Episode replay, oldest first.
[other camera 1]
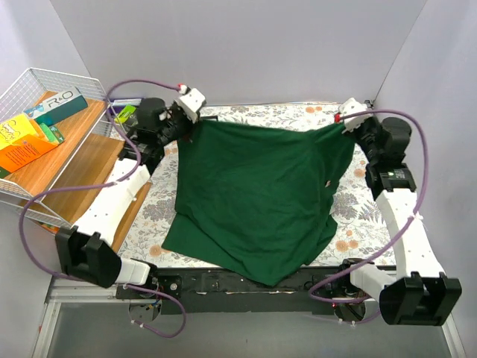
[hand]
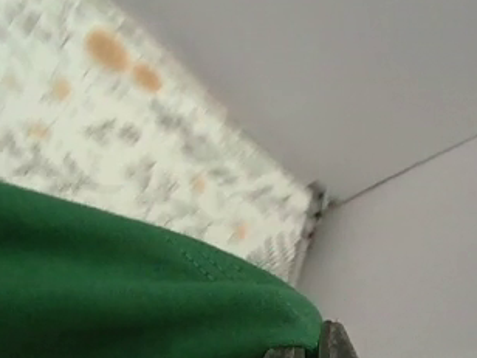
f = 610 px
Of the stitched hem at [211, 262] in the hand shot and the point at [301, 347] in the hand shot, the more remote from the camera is the stitched hem at [211, 262] in the hand shot.
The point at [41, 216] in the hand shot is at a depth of 15.7 centimetres.
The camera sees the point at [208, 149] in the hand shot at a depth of 59.4 centimetres.
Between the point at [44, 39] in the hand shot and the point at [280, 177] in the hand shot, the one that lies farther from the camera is the point at [280, 177] in the hand shot.
